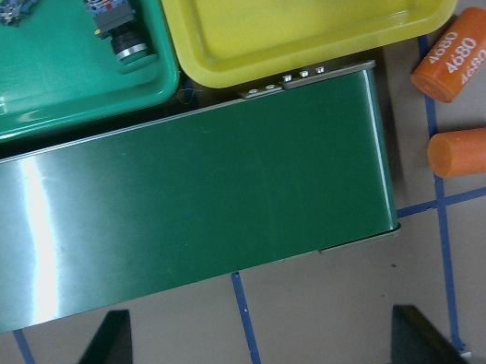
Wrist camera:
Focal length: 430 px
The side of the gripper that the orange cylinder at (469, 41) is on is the right.
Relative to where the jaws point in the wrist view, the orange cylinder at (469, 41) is 5.6 inches up.
